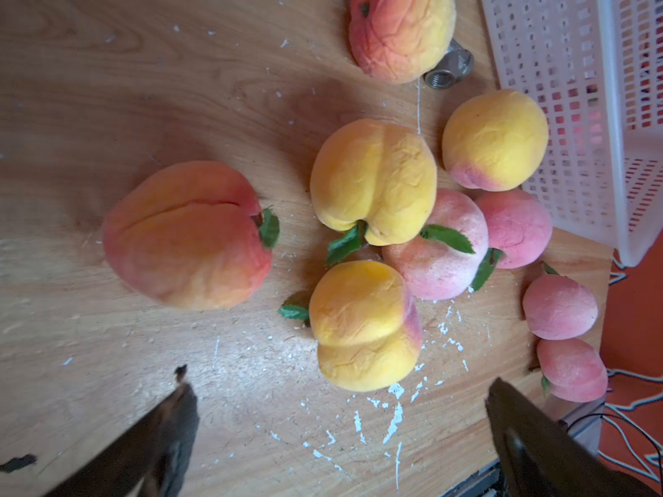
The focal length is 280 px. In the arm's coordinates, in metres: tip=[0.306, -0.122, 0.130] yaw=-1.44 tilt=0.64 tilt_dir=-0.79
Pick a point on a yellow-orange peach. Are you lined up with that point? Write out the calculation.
Yellow-orange peach: at (186, 251)
Where the gripper would land if lowered straight down: (249, 303)
Gap right in the picture ≈ -0.040 m
Gap up in the picture ≈ 0.045 m
Picture right, in the arm's axes = (cos(yaw), sin(yaw)) = (cos(-1.44), sin(-1.44)) = (0.130, -0.991)
Picture up, in the arm's axes = (-sin(yaw), cos(yaw)) = (0.991, 0.130)
Move = gap right × picture right + gap up × picture up = -0.040 × (0.130, -0.991) + 0.045 × (0.991, 0.130) = (0.039, 0.045) m
Target = tip + move = (0.306, -0.122) + (0.039, 0.045) = (0.345, -0.077) m
Length of the move = √(0.039² + 0.045²) = 0.060 m
Lined up (within 0.02 m)? 0.060 ≥ 0.02, so no
